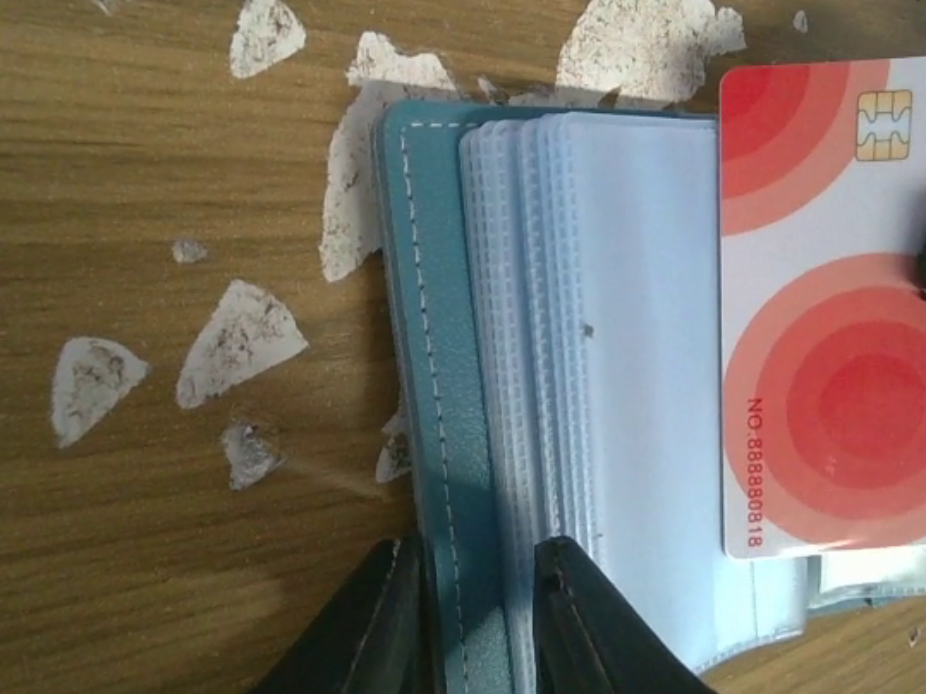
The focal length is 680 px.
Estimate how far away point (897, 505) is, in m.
0.119
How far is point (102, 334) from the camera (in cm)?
7.7
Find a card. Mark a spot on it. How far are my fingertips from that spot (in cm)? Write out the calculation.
Where the fingertips would meet: at (477, 582), depth ≈ 9.5 cm
Card: at (873, 406), depth ≈ 11.6 cm
Ahead = object depth − fingertip depth = 11.6 − 9.5 = 2.1 cm
Right of the fingertips ≈ 6.9 cm
Down from the fingertips ≈ -2.3 cm
Straight-line distance = √(ahead² + right² + down²) = √(2.1² + 6.9² + (-2.3)²) = 7.6 cm
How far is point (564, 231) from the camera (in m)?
0.093
